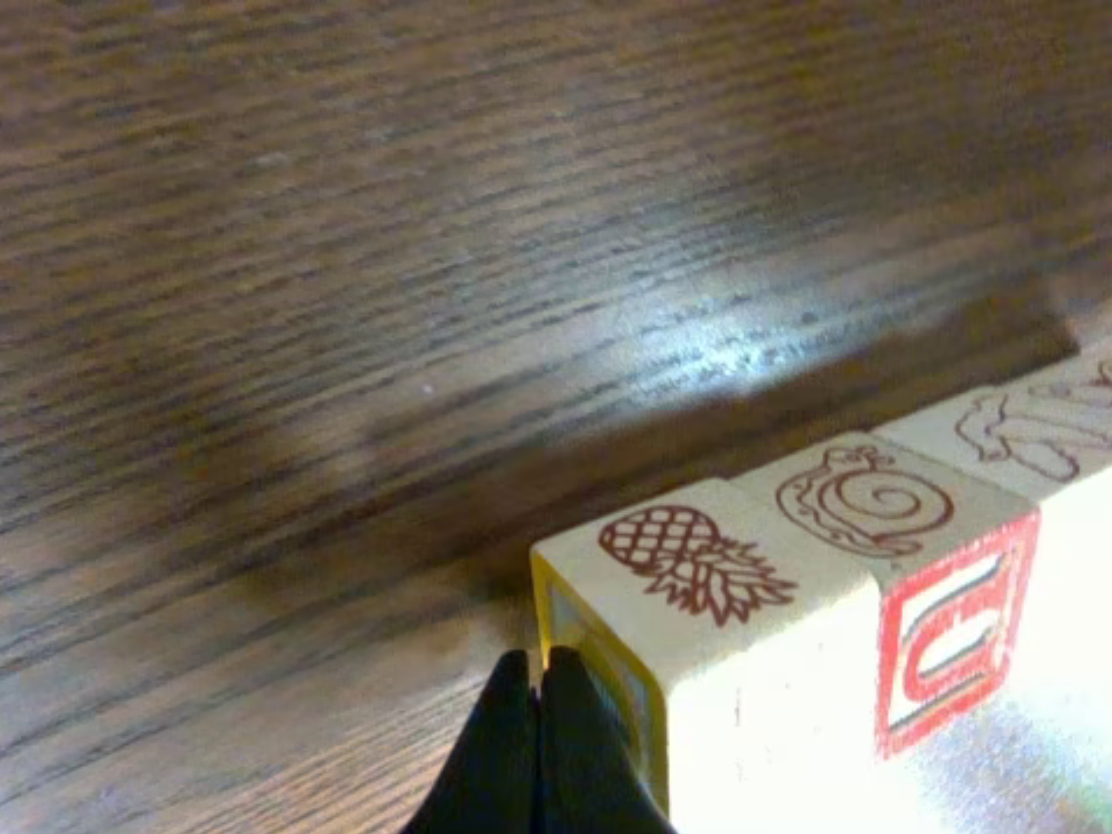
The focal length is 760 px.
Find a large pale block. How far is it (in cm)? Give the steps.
Pixel: (898, 513)
Endpoints: (852, 435), (992, 693)
Apparent span = sqrt((992 - 852)^2 + (693 - 435)^2) = 294 px
Actual span ≈ 4.1 cm
Distance = focal length * actual span / apparent span = 760 * 4.1 / 294 = 10.6 cm
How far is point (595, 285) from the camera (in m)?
0.091
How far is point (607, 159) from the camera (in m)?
0.087
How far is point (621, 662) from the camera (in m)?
0.081
